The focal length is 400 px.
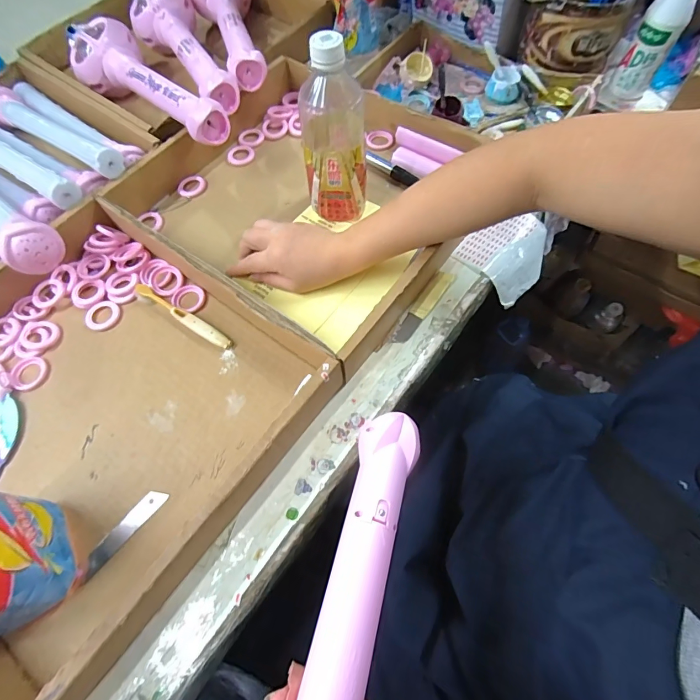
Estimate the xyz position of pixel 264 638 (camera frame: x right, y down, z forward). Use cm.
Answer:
(-9.5, 32.1, 44.6)

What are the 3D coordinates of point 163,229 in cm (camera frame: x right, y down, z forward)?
(-23.8, -15.3, 51.2)

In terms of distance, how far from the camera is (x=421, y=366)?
41.7cm

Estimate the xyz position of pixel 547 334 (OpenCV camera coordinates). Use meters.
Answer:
(0.509, -0.041, 1.035)

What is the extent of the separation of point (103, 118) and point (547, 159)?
1.852ft

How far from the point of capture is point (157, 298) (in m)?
0.450

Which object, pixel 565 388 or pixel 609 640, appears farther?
pixel 565 388

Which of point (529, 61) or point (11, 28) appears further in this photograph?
point (11, 28)

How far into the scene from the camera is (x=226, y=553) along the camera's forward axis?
0.343 metres

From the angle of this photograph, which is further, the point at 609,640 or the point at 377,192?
the point at 377,192

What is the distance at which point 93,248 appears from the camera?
47.5 cm

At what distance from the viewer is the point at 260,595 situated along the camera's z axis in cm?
33.4

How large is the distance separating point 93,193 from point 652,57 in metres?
0.733

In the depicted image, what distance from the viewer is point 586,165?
0.282 meters

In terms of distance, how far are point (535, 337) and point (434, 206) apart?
0.825m

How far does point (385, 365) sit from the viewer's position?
418 mm

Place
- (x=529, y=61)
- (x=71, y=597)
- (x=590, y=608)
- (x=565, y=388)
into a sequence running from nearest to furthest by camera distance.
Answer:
(x=590, y=608), (x=71, y=597), (x=529, y=61), (x=565, y=388)

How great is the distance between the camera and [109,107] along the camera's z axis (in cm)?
54.5

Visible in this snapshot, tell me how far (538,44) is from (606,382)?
0.855 meters

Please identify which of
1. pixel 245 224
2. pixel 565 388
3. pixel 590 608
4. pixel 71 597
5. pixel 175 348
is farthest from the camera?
pixel 565 388

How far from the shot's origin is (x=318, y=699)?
219 mm

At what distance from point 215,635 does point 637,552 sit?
1.004ft

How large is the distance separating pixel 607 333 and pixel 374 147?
28.73 inches
